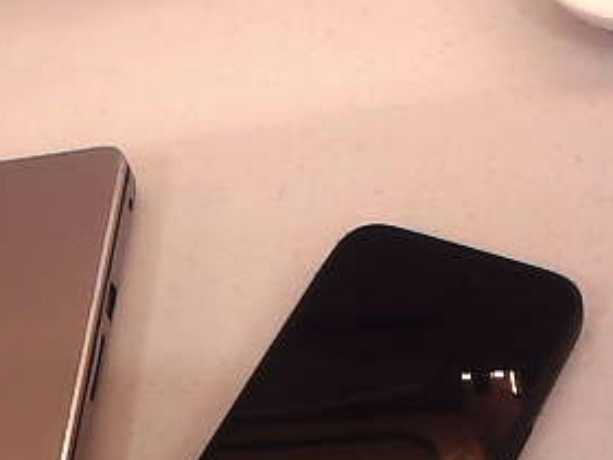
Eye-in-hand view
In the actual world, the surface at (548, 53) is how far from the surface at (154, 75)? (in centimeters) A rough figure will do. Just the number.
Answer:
16
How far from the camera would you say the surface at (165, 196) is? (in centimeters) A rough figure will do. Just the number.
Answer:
38
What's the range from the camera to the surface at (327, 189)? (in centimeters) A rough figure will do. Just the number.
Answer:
36
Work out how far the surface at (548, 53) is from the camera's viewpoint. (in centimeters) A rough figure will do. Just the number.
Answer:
38
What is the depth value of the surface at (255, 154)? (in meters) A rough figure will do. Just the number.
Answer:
0.38
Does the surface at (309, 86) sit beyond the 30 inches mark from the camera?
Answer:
No.
